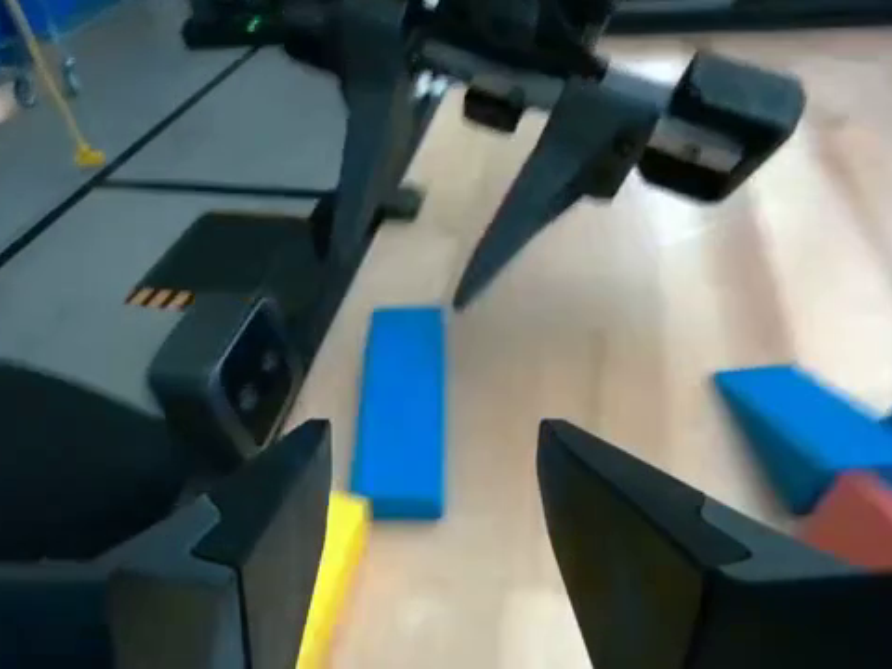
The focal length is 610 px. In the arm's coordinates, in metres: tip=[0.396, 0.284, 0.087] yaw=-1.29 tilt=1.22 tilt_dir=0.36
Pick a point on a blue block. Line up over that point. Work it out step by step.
Blue block: at (400, 419)
Spot straight below the gripper: (479, 642)
Gap right in the picture ≈ -0.018 m
Gap up in the picture ≈ 0.071 m
Picture right, in the arm's axes = (cos(yaw), sin(yaw)) = (cos(-1.29), sin(-1.29)) = (0.277, -0.961)
Picture up, in the arm's axes = (-sin(yaw), cos(yaw)) = (0.961, 0.277)
Move = gap right · picture right + gap up · picture up = -0.018 · (0.277, -0.961) + 0.071 · (0.961, 0.277) = (0.063, 0.037) m
Goal = tip + move = (0.396, 0.284) + (0.063, 0.037) = (0.459, 0.321) m
Distance to move = √(0.063² + 0.037²) = 0.073 m
Lined up already (within 0.02 m)? 0.073 ≥ 0.02, so no
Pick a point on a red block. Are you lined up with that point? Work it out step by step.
Red block: at (870, 526)
Spot straight below the gripper: (479, 642)
Gap right in the picture ≈ 0.102 m
Gap up in the picture ≈ 0.014 m
Picture right, in the arm's axes = (cos(yaw), sin(yaw)) = (cos(-1.29), sin(-1.29)) = (0.277, -0.961)
Picture up, in the arm's axes = (-sin(yaw), cos(yaw)) = (0.961, 0.277)
Move = gap right · picture right + gap up · picture up = 0.102 · (0.277, -0.961) + 0.014 · (0.961, 0.277) = (0.042, -0.094) m
Goal = tip + move = (0.396, 0.284) + (0.042, -0.094) = (0.438, 0.190) m
Distance to move = √(0.042² + (-0.094)²) = 0.103 m
Lined up (within 0.02 m)? 0.103 ≥ 0.02, so no
